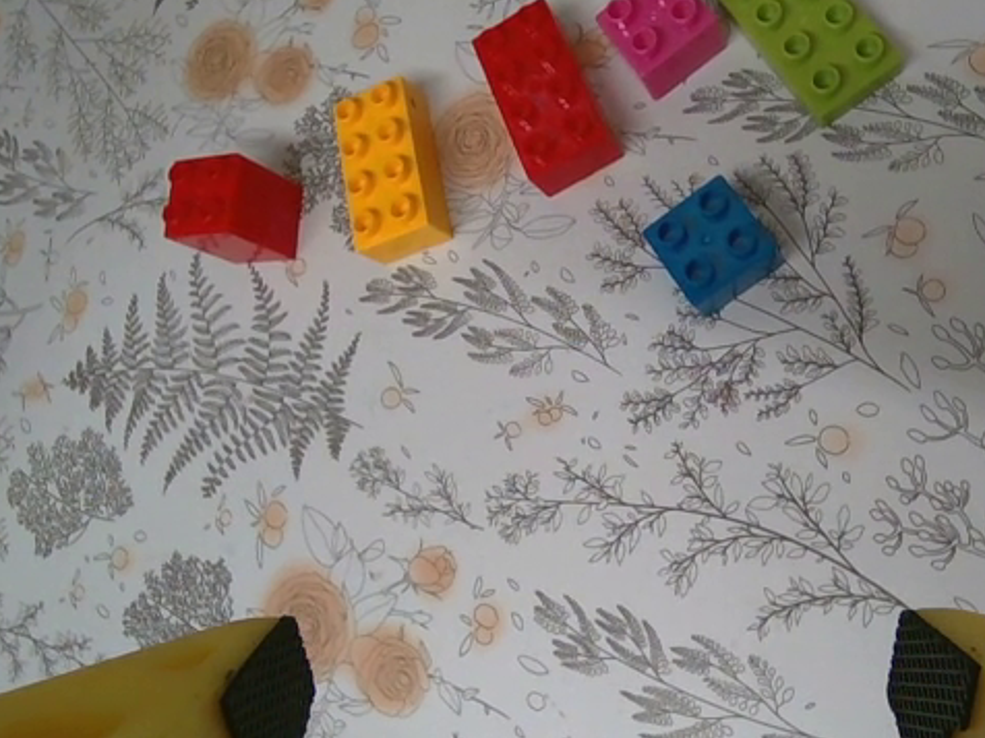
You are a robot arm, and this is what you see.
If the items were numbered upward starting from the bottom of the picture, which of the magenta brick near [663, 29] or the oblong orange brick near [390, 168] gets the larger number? the magenta brick
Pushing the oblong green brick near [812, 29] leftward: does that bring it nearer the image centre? yes
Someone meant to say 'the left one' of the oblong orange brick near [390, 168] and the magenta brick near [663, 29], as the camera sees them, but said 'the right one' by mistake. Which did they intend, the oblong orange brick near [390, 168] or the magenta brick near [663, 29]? the oblong orange brick
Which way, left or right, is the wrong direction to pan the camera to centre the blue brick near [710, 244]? left
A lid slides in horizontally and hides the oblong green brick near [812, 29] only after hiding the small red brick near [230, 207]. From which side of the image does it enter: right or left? left
